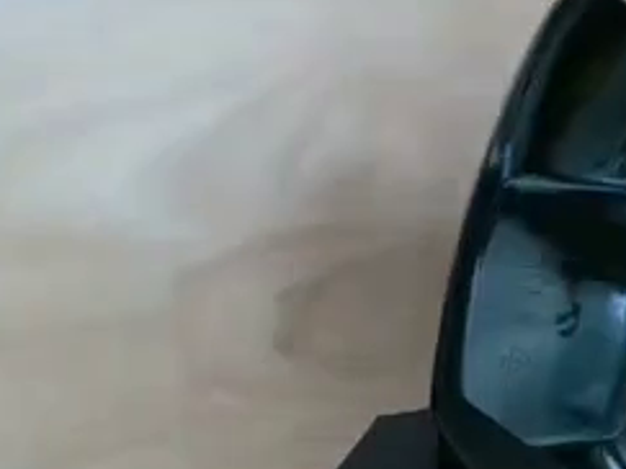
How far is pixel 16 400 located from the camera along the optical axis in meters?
0.141

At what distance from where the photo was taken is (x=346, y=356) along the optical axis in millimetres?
152

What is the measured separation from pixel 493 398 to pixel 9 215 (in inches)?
3.38

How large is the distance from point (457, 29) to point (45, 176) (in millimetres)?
80

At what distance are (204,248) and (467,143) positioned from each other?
0.053 m

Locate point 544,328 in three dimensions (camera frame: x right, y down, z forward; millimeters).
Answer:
(32, 13, 113)

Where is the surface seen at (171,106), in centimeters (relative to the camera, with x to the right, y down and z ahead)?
(-2.5, -2.2, 14.9)

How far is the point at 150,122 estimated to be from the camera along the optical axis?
0.485ft

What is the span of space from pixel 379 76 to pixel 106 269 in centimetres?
6.1

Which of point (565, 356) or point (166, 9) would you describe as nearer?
point (565, 356)

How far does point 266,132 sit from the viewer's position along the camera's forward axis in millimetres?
151

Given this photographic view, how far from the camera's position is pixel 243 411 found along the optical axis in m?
0.148

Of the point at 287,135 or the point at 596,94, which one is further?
the point at 287,135

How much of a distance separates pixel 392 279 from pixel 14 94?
0.073 m

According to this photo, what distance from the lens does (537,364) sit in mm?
113

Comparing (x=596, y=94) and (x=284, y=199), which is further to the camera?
(x=284, y=199)

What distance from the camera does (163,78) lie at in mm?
149

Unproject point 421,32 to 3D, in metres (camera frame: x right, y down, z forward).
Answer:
(0.020, -0.038, 0.158)

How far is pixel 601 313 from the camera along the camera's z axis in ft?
0.381

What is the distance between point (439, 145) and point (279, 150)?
30 millimetres

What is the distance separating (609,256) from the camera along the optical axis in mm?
116
